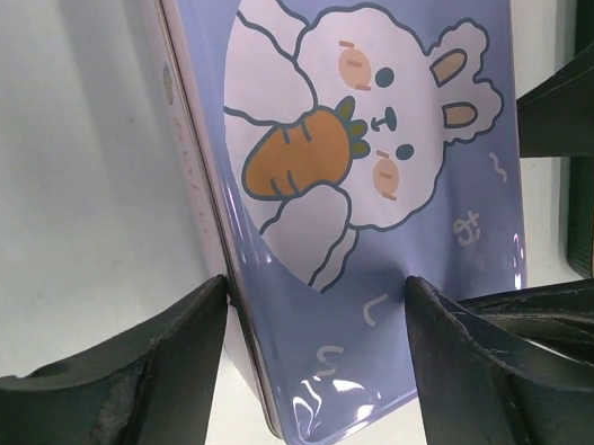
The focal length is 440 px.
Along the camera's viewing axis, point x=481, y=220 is 16 centimetres out.
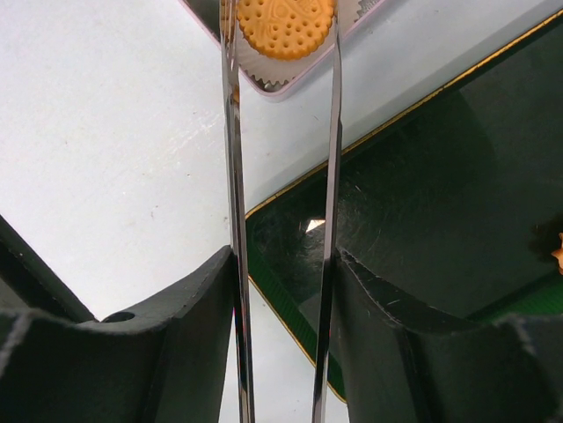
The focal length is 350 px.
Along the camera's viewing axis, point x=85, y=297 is 27 centimetres out.
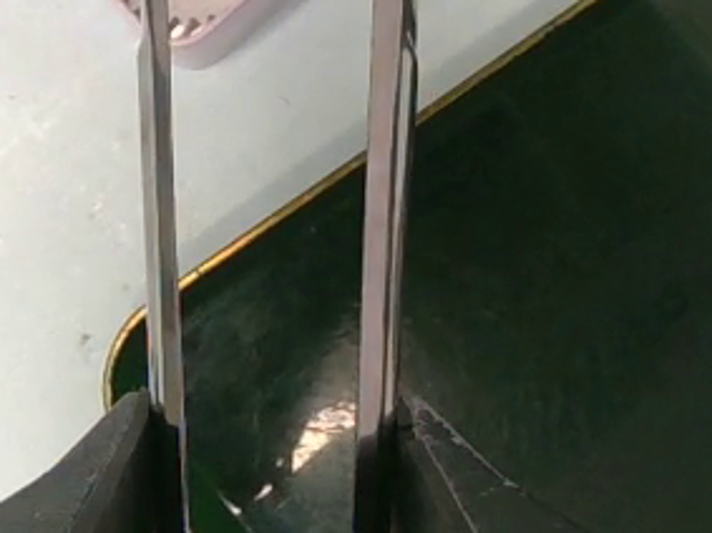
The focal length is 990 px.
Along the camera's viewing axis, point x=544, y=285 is 30 centimetres out.
